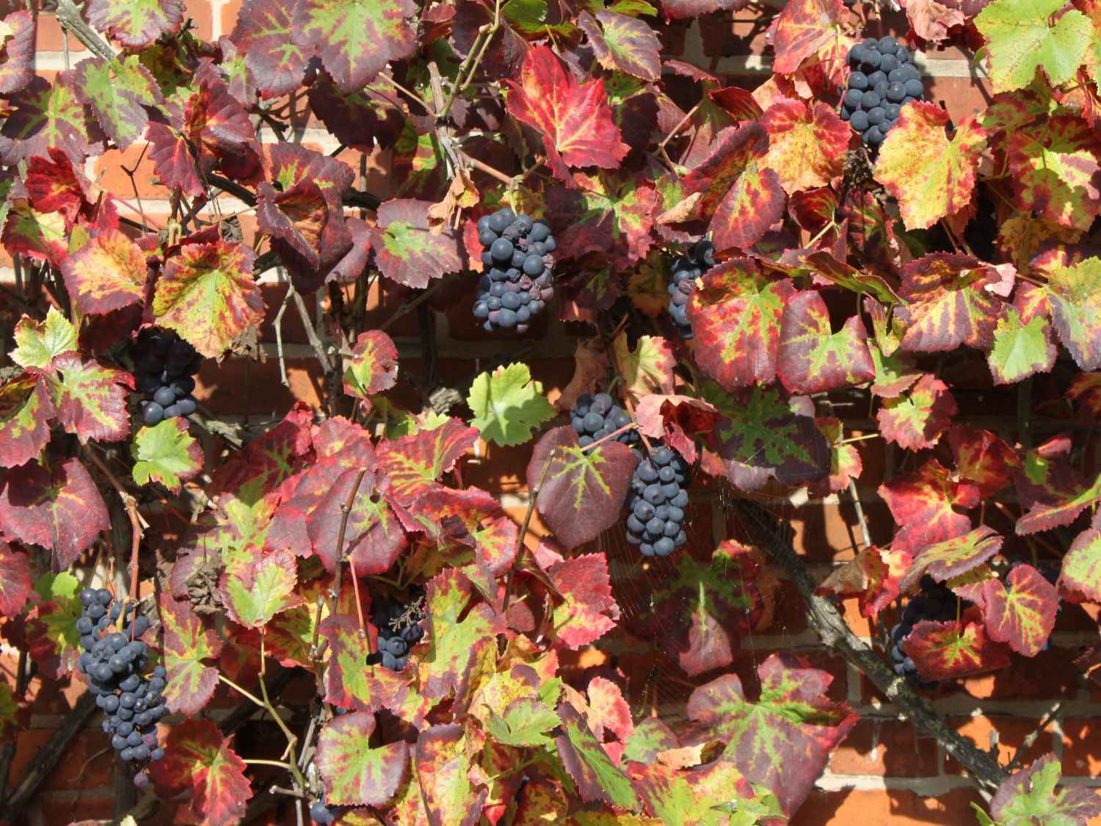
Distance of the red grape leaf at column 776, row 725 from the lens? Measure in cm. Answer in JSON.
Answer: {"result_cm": 163.6}
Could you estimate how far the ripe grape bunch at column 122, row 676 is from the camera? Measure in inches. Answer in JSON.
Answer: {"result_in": 58.0}
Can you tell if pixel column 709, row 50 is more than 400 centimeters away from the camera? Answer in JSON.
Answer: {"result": false}
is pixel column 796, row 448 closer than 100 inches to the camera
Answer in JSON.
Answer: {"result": true}
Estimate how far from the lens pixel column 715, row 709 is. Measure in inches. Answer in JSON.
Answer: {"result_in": 64.6}
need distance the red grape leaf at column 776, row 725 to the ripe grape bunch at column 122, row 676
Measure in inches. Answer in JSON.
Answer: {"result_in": 24.6}
